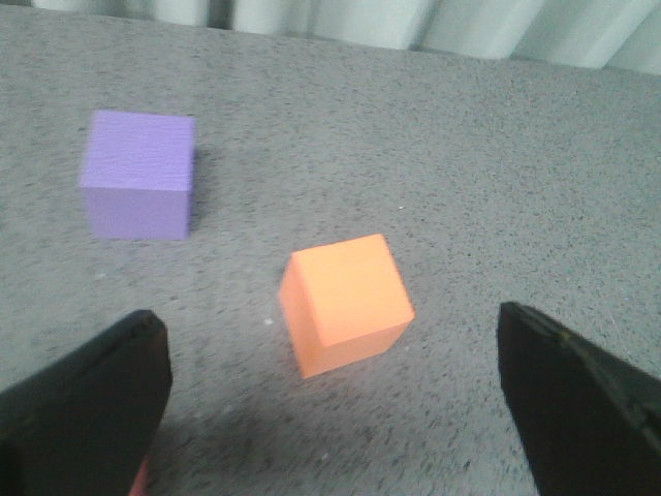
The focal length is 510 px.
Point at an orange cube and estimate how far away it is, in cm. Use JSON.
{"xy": [347, 307], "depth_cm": 28.7}
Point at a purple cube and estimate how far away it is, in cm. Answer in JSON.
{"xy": [136, 178], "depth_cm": 29.9}
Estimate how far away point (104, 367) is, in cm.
8.0
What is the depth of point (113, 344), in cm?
8.5
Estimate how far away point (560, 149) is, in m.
0.503
